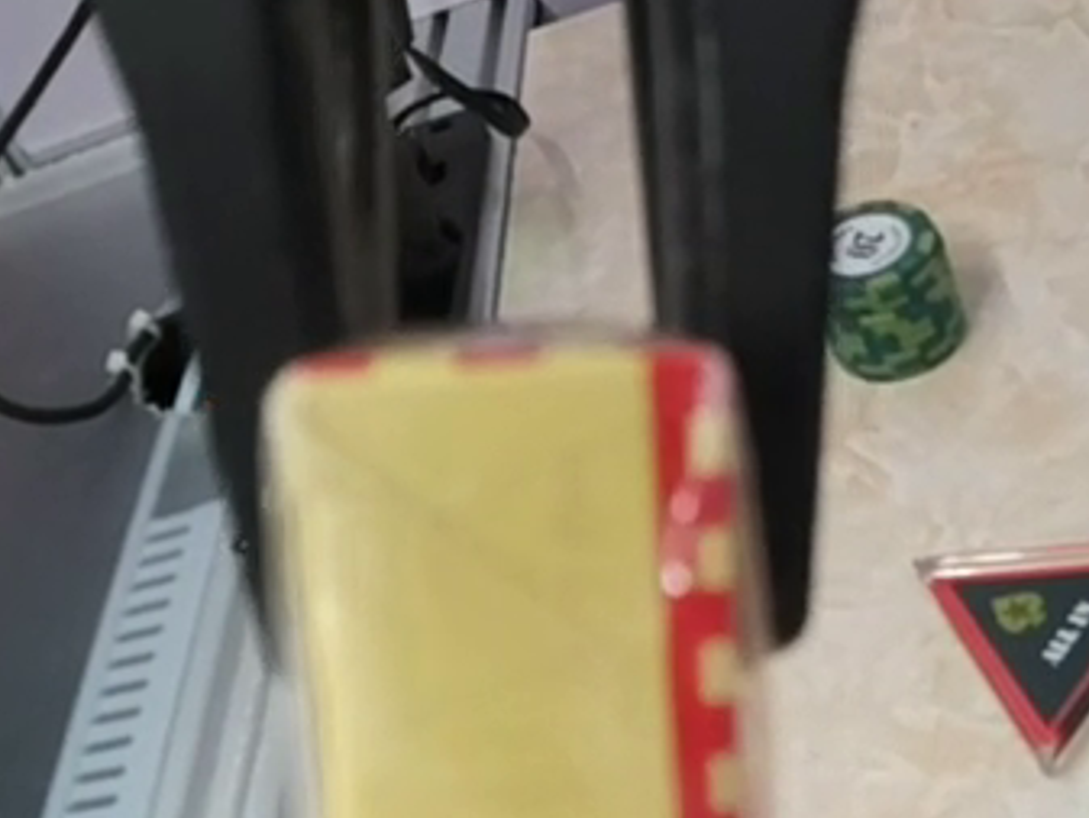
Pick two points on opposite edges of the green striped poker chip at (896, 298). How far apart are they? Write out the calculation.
Actual span ≈ 5.0 cm
Opposite edges: (896, 205), (896, 379)
Span in the image = 379 − 205 = 174 px
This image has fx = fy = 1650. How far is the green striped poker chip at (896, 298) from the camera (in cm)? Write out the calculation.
Depth = focal length × actual span ÷ span in the image = 1650 × 5.0 ÷ 174 = 47.4 cm
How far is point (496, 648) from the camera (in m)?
0.072
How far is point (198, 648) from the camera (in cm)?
49.1
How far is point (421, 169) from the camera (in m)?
0.616
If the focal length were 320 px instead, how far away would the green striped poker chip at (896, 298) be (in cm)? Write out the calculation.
Depth = focal length × actual span ÷ span in the image = 320 × 5.0 ÷ 174 = 9.2 cm
